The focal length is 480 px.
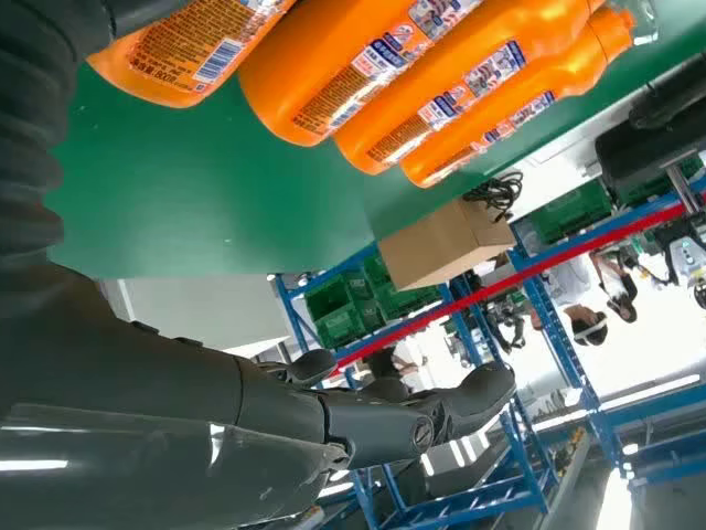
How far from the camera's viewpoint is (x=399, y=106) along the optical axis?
402 mm

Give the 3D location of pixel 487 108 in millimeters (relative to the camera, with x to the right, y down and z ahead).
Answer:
(136, -158, 472)

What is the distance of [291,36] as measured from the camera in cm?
30.9

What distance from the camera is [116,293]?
1356 millimetres

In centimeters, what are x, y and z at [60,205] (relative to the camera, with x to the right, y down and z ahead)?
(-26.2, -5.3, 44.6)

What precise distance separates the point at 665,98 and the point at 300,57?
668mm

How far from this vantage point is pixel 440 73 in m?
0.39

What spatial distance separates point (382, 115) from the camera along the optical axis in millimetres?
409

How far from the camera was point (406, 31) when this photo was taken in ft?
0.99

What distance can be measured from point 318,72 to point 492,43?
0.15 metres

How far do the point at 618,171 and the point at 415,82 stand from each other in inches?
26.57

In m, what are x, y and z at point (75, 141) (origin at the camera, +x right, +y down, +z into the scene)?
(-0.210, -0.094, 0.377)

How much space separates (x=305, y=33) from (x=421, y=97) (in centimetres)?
12.9

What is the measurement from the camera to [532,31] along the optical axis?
36.6 cm

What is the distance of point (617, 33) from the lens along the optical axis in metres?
0.44

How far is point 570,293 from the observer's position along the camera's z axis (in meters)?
2.56
